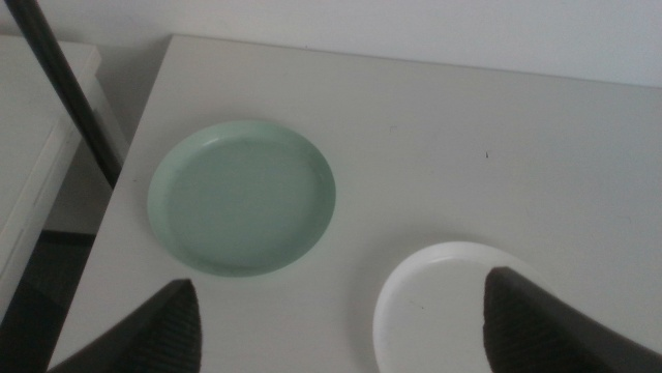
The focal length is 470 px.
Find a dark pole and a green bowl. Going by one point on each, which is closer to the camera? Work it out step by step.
Dark pole: pixel (66, 88), depth ≈ 39.9 cm
Green bowl: pixel (241, 197), depth ≈ 48.6 cm
Comparison: 39.9 < 48.6
Closer to the camera: dark pole
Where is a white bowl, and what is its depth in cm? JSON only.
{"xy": [454, 305], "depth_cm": 44.0}
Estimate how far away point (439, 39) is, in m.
0.602
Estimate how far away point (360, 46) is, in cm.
61.9
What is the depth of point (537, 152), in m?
0.552
